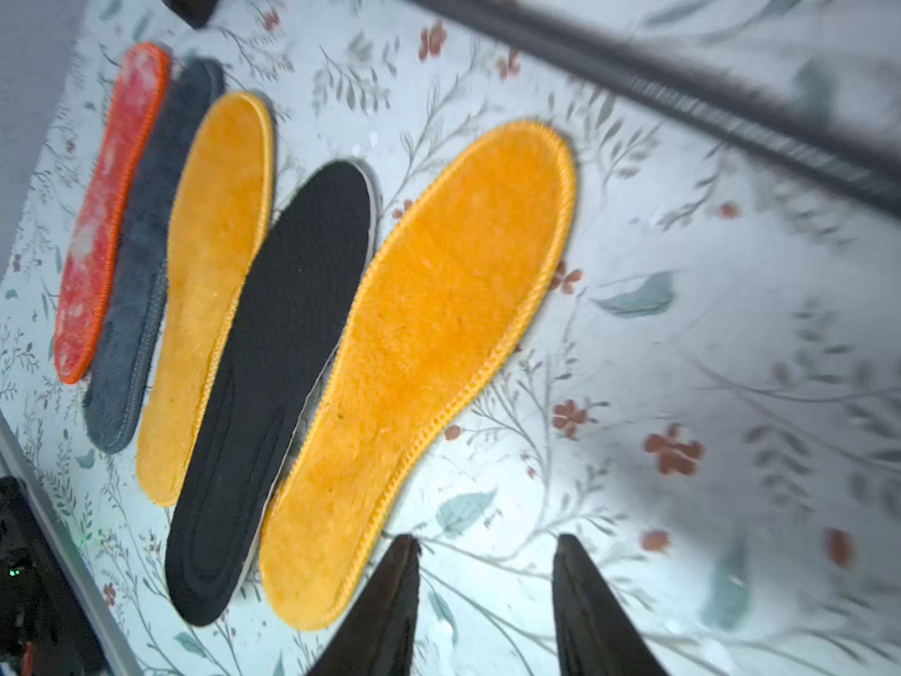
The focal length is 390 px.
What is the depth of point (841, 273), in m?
0.118
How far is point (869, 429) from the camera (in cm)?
11.2
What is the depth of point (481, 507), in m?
0.159
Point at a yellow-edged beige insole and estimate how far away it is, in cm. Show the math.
Location: (460, 272)
Edges: (263, 585), (554, 132)
Span in the image = √((554 − 263)² + (585 − 132)²) = 538 px
Actual span ≈ 24.0 cm
Depth = focal length × actual span ÷ span in the image = 390 × 24.0 ÷ 538 = 17.4 cm
